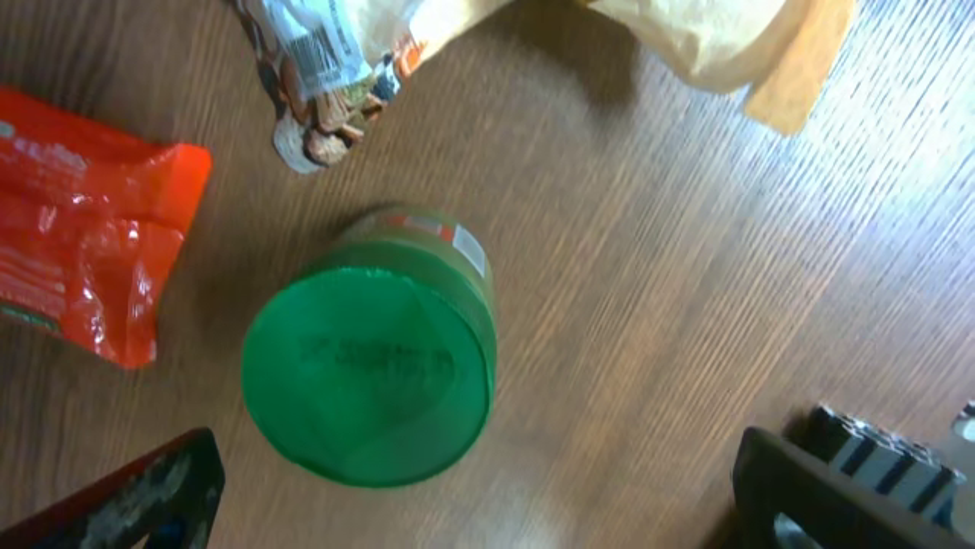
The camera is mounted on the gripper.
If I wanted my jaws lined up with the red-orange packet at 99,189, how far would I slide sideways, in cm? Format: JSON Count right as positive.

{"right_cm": -13.4}

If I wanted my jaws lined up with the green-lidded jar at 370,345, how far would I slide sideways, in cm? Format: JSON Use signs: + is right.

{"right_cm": -2.8}

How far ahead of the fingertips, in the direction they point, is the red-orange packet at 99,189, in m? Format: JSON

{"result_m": 0.094}

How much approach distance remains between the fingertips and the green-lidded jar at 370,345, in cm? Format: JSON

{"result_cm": 3.4}

